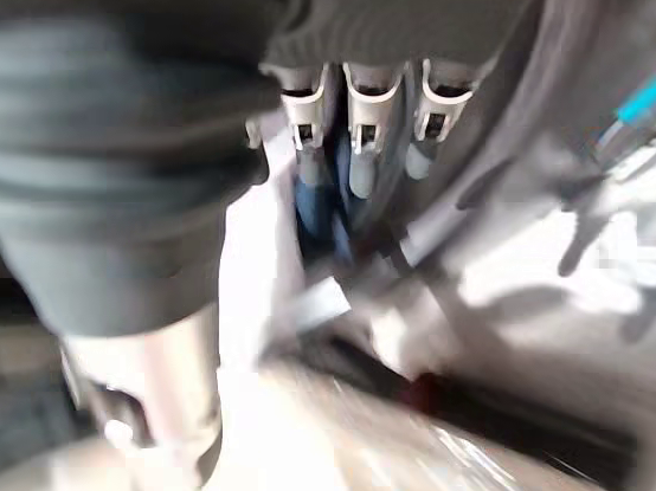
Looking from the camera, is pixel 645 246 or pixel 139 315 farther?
pixel 645 246

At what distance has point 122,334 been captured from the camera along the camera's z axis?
6.8 cm

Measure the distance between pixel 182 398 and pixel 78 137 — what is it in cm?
5.7

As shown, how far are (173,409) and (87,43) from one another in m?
0.070

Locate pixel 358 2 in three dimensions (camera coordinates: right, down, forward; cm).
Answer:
(0.5, -3.9, 6.5)

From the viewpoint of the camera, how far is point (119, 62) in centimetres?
4.7

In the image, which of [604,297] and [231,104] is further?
[604,297]

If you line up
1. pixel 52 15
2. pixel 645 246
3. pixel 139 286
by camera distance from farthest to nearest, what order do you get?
1. pixel 645 246
2. pixel 139 286
3. pixel 52 15

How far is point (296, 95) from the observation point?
12.8 centimetres

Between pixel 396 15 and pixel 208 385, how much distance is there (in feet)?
0.279

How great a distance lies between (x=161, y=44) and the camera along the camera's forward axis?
0.048 meters

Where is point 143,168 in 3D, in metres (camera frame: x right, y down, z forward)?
(-0.027, -0.011, 0.056)

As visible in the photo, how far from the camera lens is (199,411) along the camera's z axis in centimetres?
8.4

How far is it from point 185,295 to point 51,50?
0.042 m

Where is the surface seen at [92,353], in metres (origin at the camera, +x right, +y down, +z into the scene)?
(-0.046, 0.021, 0.070)

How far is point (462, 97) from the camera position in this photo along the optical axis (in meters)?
0.119

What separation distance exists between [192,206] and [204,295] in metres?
0.022

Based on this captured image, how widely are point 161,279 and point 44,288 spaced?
0.063 feet

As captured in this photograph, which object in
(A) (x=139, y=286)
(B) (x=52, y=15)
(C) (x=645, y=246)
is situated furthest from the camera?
(C) (x=645, y=246)

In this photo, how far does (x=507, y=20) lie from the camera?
76 millimetres

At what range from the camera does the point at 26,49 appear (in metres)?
0.043

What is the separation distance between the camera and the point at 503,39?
83 mm
